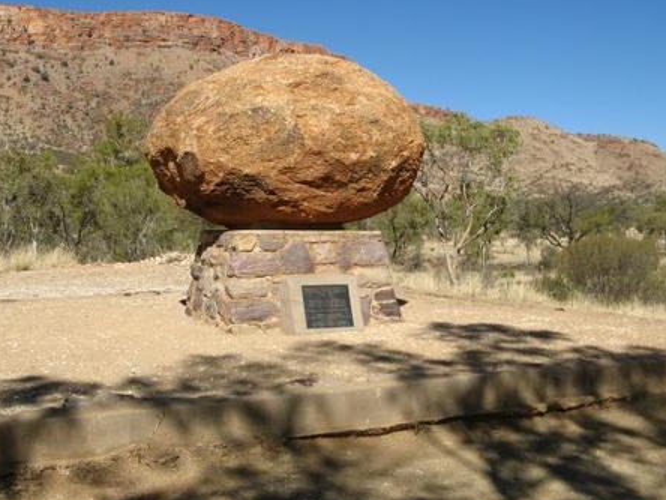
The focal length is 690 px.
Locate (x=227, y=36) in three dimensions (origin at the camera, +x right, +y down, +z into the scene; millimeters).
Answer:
(-11041, -22243, 71573)

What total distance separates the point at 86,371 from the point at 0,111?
50506 millimetres

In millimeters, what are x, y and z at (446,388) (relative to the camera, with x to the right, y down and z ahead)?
(660, 805, 4118)

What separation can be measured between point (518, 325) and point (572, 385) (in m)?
2.33

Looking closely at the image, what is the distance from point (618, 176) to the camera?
61.5 meters

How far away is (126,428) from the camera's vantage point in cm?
353

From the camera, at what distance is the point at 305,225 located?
6.56m

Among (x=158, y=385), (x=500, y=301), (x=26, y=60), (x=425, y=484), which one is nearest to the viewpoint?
(x=425, y=484)

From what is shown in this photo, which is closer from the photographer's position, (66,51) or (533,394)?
(533,394)

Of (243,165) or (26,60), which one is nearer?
(243,165)

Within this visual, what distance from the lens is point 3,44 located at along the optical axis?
61.0 m

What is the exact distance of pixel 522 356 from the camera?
16.7 feet

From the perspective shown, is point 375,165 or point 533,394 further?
point 375,165

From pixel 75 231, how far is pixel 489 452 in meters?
15.7

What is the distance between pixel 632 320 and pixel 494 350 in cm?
271

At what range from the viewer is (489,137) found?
14259 millimetres

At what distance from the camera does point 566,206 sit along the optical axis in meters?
24.5

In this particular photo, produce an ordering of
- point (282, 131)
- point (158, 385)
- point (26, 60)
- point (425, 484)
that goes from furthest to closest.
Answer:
point (26, 60) > point (282, 131) > point (158, 385) > point (425, 484)

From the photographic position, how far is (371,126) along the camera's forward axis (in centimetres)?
610

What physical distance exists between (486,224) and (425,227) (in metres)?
2.37

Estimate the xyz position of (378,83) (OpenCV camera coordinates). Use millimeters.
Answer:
(430, -1570, 6531)

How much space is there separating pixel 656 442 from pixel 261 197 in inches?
140

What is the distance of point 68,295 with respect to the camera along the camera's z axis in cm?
949
